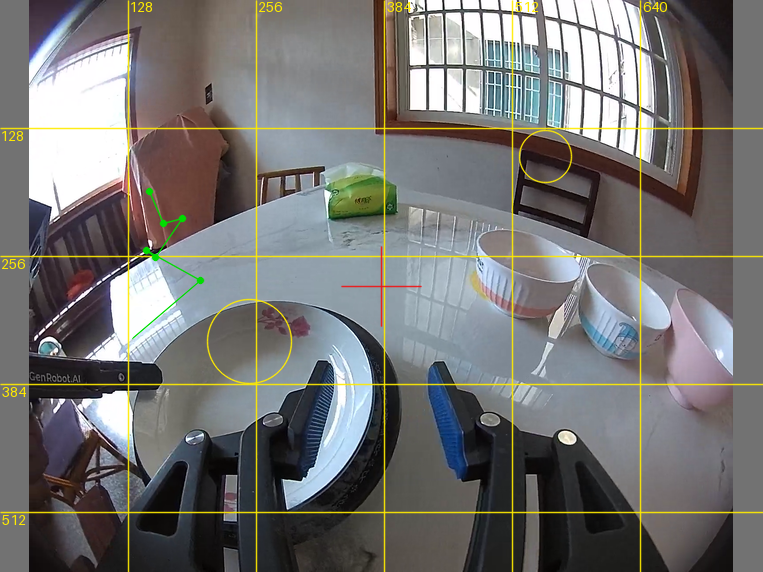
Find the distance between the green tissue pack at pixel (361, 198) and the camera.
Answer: The camera is 47.3 cm from the green tissue pack at pixel (361, 198).
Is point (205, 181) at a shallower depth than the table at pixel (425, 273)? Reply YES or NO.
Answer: NO
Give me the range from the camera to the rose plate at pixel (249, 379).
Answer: Estimated at 18.2 cm.
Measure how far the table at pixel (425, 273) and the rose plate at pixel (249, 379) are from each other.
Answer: Roughly 23.1 cm.
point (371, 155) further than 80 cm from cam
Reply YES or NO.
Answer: YES
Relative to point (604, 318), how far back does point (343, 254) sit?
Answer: About 19.7 cm.
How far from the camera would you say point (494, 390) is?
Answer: Maybe 18.7 cm.
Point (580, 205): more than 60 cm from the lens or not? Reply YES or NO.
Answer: YES
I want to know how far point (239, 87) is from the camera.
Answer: About 139.4 cm from the camera.
